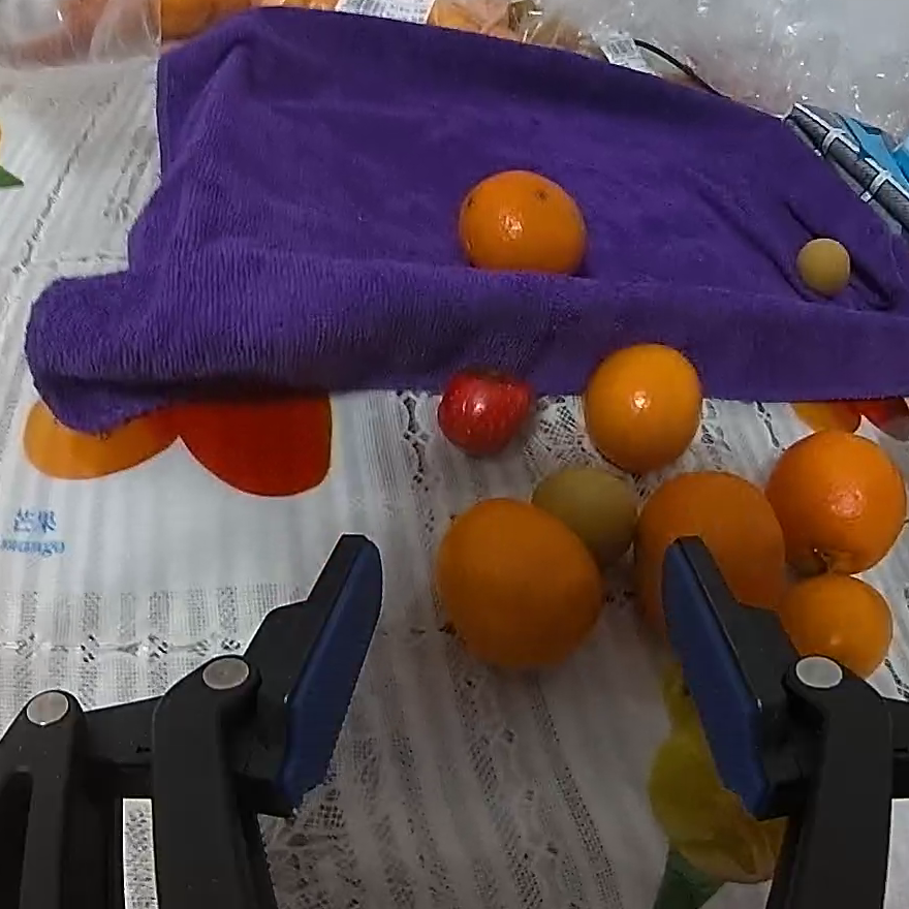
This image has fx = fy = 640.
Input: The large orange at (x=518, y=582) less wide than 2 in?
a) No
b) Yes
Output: b
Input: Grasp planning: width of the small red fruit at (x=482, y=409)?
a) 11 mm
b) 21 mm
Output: b
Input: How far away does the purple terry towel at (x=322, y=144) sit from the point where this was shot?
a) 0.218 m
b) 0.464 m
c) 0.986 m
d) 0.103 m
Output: a
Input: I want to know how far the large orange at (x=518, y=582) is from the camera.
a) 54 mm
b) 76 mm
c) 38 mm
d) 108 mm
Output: d
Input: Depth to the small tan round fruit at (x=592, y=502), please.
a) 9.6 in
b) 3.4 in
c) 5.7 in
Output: c
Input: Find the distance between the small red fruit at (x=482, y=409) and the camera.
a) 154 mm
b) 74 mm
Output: a
